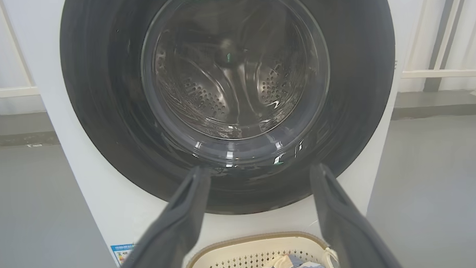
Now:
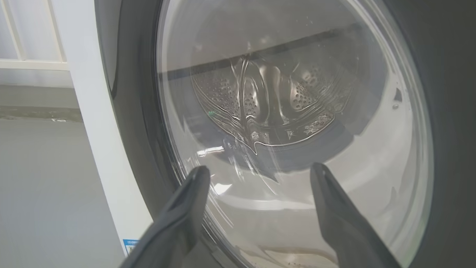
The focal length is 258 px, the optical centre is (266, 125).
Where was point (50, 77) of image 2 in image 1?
[20, 104]
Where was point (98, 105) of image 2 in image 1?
[69, 121]
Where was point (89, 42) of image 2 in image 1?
[53, 63]
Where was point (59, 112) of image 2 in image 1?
[34, 137]
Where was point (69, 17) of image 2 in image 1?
[30, 43]
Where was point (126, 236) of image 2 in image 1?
[114, 243]
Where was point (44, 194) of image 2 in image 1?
[29, 218]
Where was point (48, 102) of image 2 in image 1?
[21, 129]
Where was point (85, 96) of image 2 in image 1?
[55, 114]
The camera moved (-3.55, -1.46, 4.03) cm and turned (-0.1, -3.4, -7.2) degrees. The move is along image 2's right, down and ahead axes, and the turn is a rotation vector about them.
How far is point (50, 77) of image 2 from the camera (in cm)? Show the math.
Match in image 1: (20, 104)
Lens distortion: too large to triangulate
Depth by eye ≈ 122.5 cm
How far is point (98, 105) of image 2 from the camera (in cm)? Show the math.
Match in image 1: (69, 121)
Lens distortion: too large to triangulate
Depth by eye ≈ 36.2 cm
